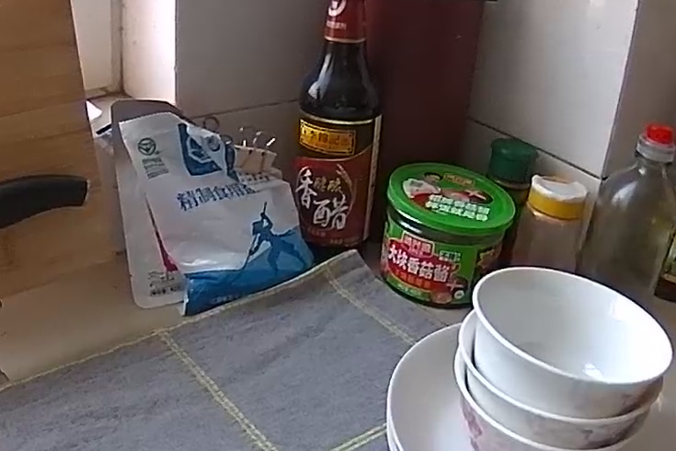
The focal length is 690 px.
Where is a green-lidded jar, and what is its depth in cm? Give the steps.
Pixel: (448, 215)
Endpoints: (386, 216), (498, 254)
Size in pixels = √((498 - 386)² + (254 - 216)²) = 118 px
Real size ≈ 9.1 cm
Depth = focal length · real size / size in pixels = 690 · 9.1 / 118 = 53.2 cm
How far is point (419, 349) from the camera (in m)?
0.41
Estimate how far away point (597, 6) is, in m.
0.47
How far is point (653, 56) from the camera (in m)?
0.48
